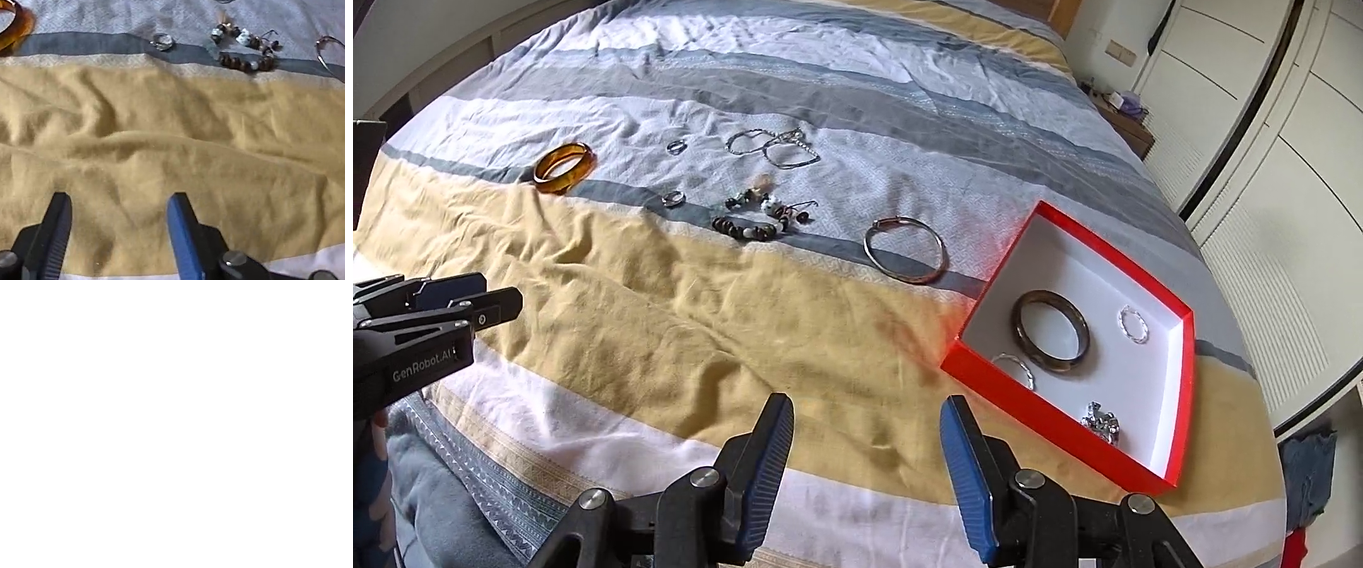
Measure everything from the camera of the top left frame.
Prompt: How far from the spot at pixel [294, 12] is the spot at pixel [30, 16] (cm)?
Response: 29.6 centimeters

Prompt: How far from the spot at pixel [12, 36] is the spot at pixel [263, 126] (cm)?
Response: 22.0 centimeters

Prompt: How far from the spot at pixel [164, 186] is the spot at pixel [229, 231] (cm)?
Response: 4.9 centimeters

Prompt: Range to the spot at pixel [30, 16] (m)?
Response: 0.242 meters

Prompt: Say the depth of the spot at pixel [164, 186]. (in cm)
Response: 18.2 centimeters

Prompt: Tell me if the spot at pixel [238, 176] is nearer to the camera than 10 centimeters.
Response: no

